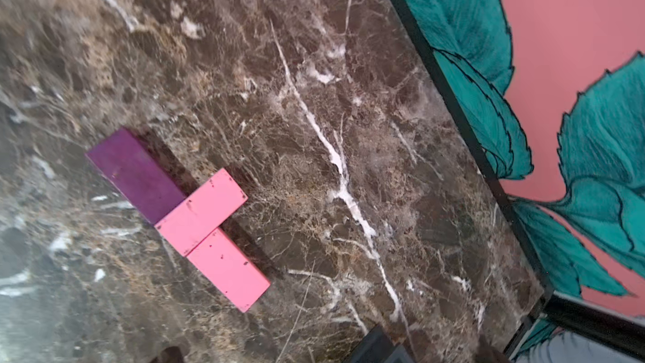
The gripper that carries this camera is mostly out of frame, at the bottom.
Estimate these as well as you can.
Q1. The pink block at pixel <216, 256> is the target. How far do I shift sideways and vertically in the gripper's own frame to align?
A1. left 84 mm, then down 60 mm

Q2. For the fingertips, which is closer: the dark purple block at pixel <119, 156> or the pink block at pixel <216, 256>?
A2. pink block

